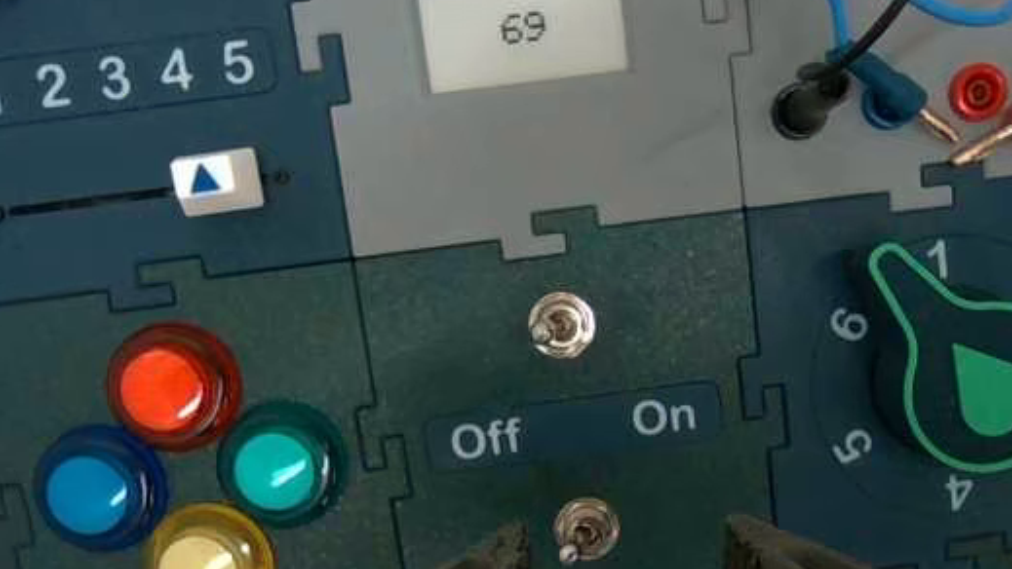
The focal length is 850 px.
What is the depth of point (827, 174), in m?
0.215
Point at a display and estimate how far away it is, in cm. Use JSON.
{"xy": [525, 28], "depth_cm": 20.6}
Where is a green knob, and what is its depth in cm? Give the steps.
Pixel: (966, 377)
Edges: (915, 446), (985, 300)
Size in pixels = √((985 − 915)² + (446 − 300)²) = 162 px
Real size ≈ 3.8 cm
Distance = focal length × real size ÷ size in pixels = 850 × 3.8 ÷ 162 = 19.9 cm
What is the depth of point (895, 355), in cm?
20.7
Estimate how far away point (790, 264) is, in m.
0.218
